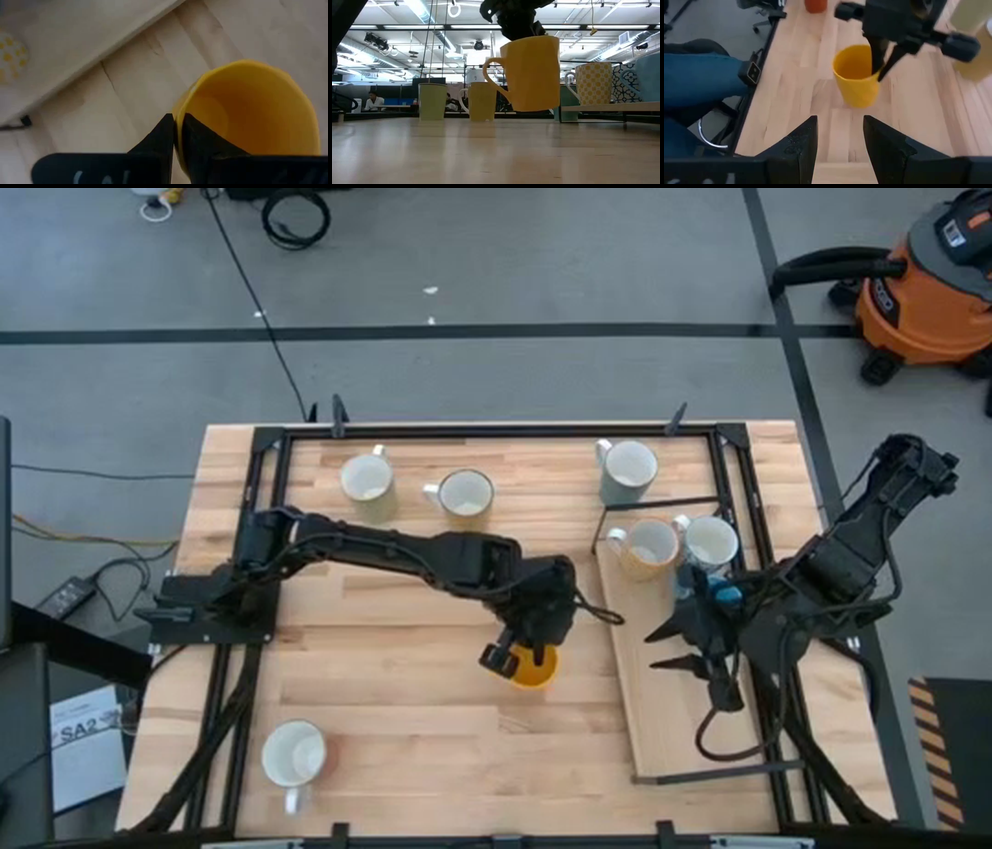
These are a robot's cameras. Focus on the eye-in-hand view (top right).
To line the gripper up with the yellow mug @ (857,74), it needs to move 5.1 centimeters right.
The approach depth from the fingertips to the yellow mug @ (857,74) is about 23.1 centimeters.
